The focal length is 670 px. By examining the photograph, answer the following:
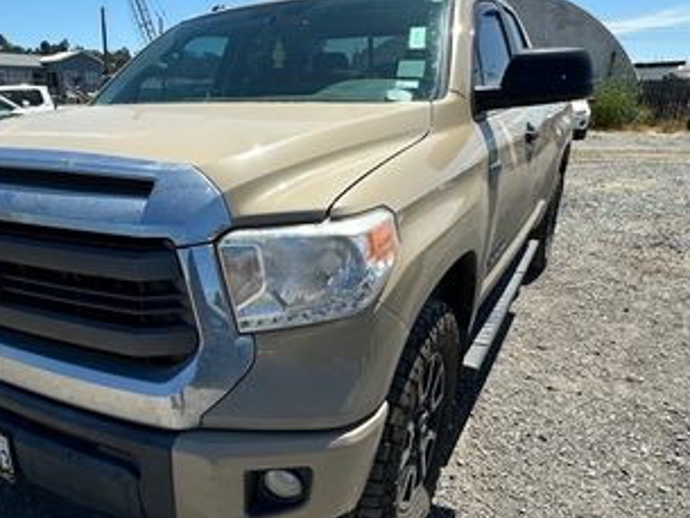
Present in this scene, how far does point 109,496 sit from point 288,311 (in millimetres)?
681

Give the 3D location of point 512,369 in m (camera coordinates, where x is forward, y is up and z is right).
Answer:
(4.16, -0.65, 0.92)

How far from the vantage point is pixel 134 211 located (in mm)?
1610

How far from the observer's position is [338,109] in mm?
2442

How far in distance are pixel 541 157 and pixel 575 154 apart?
44.1 ft

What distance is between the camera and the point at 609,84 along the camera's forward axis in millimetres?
28241

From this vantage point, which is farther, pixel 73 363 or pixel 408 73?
pixel 408 73

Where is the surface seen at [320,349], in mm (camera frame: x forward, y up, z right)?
(1666, -222, -70)

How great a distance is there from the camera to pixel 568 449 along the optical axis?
3.31 metres

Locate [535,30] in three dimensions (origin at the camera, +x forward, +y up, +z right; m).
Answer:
(34.28, 10.55, 8.38)

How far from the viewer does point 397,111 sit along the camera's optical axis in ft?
7.96

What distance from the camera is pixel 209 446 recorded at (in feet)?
5.19

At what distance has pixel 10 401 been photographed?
5.74 feet

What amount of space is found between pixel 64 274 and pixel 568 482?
7.58 ft

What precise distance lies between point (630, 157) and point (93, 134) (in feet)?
53.7

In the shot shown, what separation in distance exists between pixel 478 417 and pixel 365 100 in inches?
69.2

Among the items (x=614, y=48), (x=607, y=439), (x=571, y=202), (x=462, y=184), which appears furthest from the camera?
(x=614, y=48)

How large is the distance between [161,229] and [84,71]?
78.7m

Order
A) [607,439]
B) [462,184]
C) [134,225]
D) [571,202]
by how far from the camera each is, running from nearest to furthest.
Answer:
[134,225]
[462,184]
[607,439]
[571,202]

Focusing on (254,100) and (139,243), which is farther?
(254,100)

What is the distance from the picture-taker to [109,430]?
63.6 inches

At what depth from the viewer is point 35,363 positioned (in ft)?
5.59

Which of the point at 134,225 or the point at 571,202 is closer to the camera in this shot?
the point at 134,225
